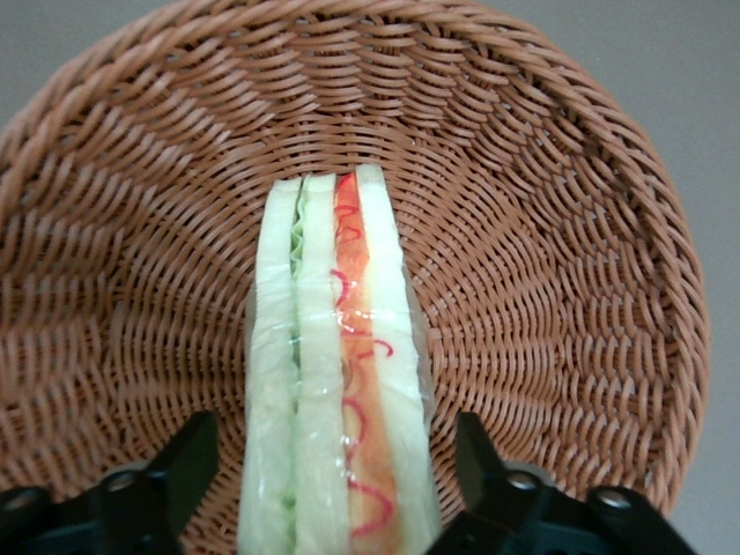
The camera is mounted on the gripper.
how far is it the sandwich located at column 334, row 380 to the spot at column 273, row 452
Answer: 0.024 m
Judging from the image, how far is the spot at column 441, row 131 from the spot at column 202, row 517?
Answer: 0.209 m
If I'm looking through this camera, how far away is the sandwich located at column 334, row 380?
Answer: 0.125 m
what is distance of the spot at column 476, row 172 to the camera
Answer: 0.211 m
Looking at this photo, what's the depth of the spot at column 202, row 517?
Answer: 0.207 m
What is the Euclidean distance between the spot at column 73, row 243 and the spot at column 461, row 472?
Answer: 0.170 m
